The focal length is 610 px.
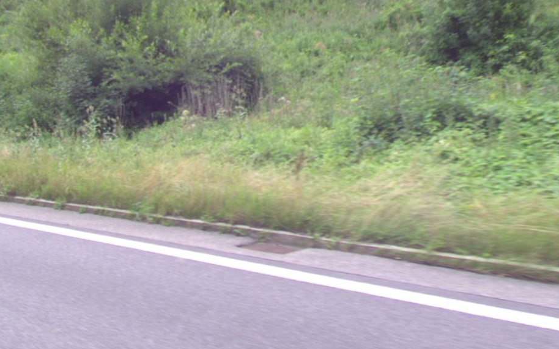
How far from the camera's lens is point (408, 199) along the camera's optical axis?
25.9ft

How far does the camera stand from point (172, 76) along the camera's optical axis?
70.8ft

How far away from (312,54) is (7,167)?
62.3 ft

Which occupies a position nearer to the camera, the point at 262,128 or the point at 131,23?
the point at 262,128

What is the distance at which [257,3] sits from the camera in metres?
39.1

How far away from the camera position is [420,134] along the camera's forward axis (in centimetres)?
1219

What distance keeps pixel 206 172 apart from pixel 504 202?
503 cm

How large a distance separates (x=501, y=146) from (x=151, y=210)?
560cm

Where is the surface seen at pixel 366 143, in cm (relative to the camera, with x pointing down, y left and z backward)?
(-62, -176, -1246)

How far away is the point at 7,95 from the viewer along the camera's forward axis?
25.3 m

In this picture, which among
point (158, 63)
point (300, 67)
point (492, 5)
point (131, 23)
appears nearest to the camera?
point (158, 63)

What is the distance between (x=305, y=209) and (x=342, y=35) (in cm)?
2627

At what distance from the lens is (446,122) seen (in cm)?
1174

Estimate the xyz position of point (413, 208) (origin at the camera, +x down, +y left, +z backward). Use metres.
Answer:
(0.39, -1.64, -7.64)

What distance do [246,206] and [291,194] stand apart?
25.8 inches

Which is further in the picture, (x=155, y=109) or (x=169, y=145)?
(x=155, y=109)

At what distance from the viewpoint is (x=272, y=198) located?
850cm

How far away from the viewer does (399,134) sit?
12652 millimetres

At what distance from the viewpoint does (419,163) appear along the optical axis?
10.0 meters

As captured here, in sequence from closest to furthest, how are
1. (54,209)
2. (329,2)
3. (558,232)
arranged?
(558,232)
(54,209)
(329,2)

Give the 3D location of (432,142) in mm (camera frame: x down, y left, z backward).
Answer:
(-568, -2762, -11194)

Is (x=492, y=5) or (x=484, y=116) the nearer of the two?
(x=484, y=116)

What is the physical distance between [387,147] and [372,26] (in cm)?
2261
